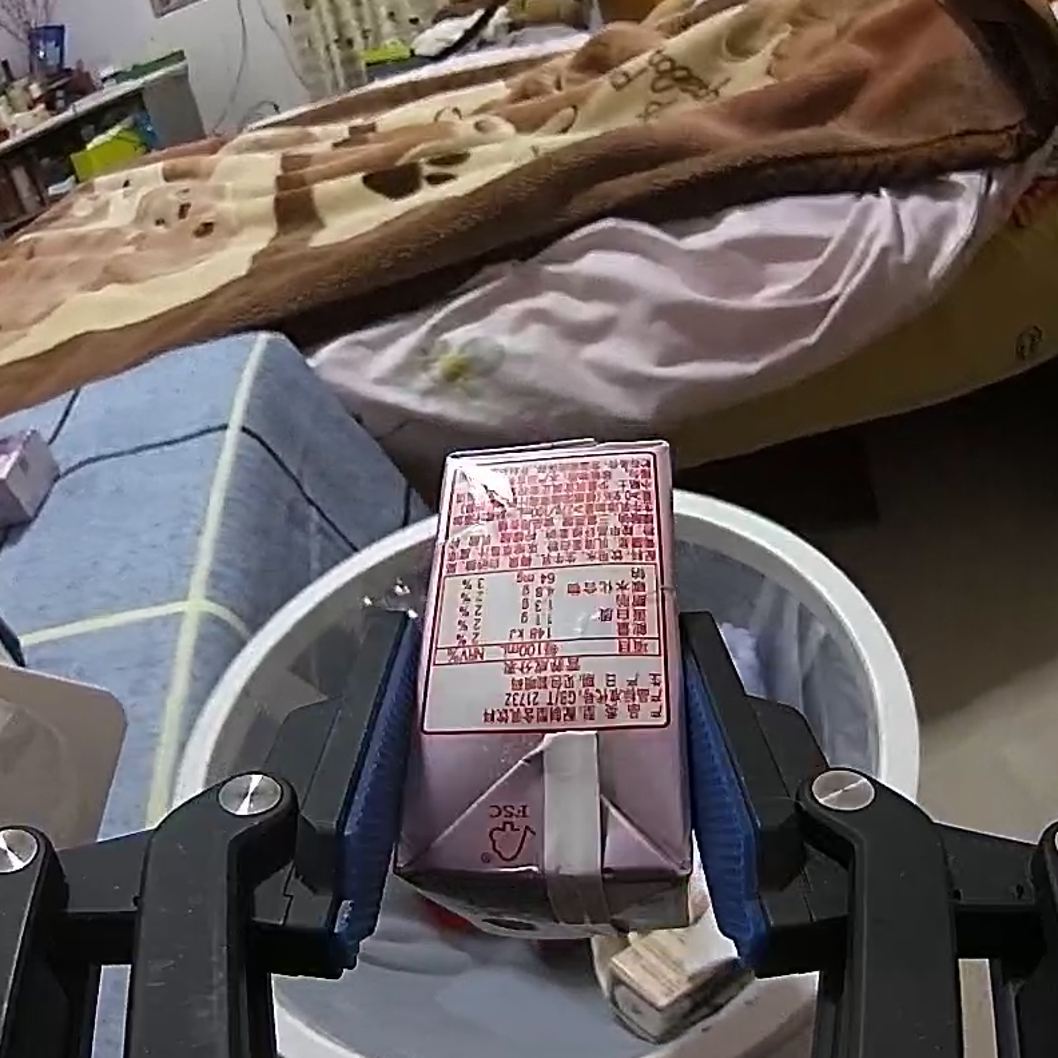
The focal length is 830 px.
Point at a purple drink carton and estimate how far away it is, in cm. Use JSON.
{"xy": [548, 823], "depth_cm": 9.0}
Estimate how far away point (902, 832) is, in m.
0.07
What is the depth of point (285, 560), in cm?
41.2
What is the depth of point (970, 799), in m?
0.63
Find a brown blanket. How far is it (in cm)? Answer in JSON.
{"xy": [310, 226], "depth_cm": 96.7}
